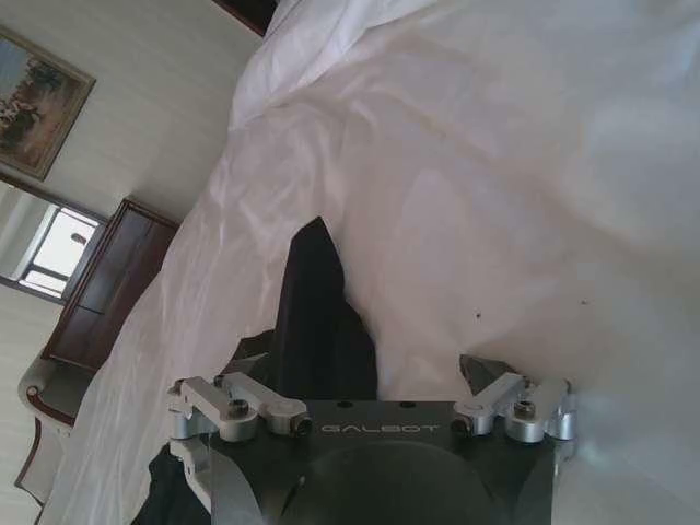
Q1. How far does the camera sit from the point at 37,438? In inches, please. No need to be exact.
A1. About 121 in from the camera.

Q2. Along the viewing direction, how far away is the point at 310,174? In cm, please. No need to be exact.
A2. Looks like 50 cm.

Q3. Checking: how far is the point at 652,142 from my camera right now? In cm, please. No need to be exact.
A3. I'd say 17 cm.

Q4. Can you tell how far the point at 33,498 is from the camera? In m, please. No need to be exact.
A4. 3.13 m.

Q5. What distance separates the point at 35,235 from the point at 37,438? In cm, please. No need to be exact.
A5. Best guess: 147 cm.

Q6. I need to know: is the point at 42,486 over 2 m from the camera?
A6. yes

